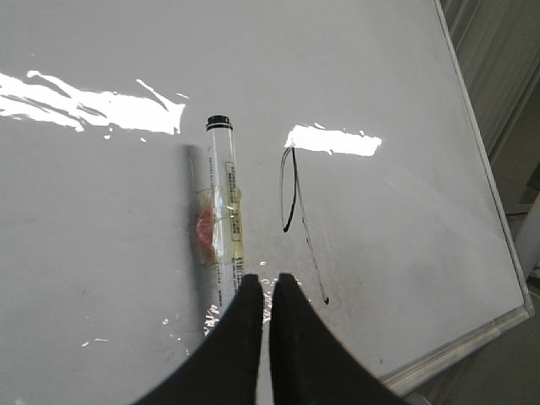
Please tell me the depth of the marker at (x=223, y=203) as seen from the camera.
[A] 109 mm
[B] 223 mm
B
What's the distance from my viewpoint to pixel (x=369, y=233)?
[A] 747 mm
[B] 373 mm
B
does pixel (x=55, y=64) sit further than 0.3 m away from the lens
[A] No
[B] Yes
A
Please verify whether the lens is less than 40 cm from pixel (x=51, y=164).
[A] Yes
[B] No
A
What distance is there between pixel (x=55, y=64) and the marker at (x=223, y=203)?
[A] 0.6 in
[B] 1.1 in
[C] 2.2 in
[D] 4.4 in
D
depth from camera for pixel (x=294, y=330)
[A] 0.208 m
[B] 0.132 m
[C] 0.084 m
C
